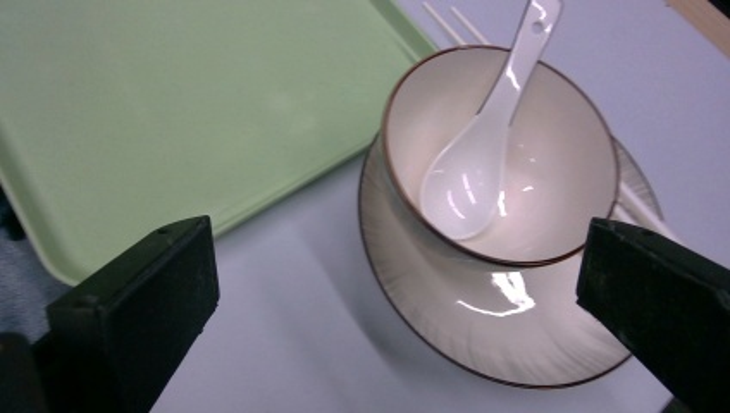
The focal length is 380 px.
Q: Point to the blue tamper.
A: This image doesn't seem to have a blue tamper in it.
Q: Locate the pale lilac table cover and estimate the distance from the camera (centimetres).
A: (295, 345), 19.5 centimeters
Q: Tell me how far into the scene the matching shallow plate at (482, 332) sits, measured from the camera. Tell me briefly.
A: 18.8 centimeters.
